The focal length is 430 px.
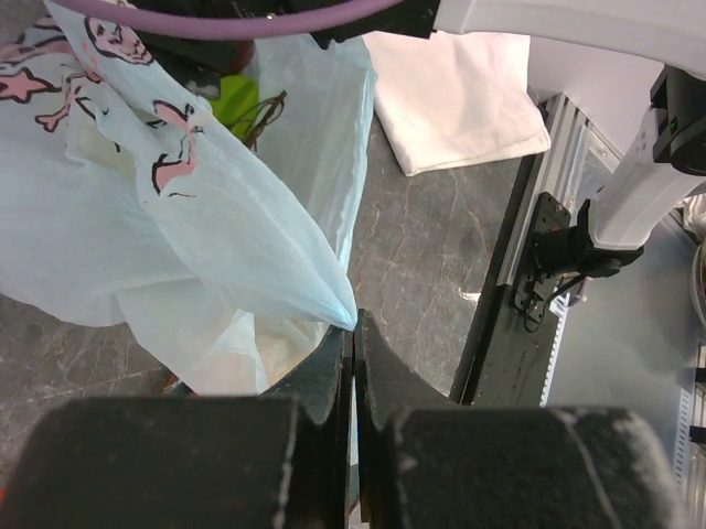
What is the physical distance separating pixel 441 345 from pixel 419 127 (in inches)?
10.61

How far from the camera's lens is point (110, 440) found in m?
0.032

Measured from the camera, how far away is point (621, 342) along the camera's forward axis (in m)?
0.713

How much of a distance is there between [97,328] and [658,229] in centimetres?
93.4

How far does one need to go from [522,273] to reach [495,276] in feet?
0.129

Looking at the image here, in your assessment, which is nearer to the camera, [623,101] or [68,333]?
[68,333]

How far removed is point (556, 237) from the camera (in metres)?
0.589

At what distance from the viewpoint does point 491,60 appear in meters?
0.595

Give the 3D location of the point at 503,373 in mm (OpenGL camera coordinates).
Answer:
(188, -140, -563)

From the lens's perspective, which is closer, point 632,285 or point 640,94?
point 640,94

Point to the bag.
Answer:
[199, 220]

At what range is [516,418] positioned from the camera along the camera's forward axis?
1.30 inches

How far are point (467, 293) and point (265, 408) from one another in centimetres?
54.2

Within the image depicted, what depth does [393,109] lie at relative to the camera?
1.702 ft

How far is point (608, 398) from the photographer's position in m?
0.671

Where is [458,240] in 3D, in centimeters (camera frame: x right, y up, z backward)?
(12.9, 3.3, -56.4)

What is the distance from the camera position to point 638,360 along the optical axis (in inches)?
28.69

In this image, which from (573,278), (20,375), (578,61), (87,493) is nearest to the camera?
(87,493)
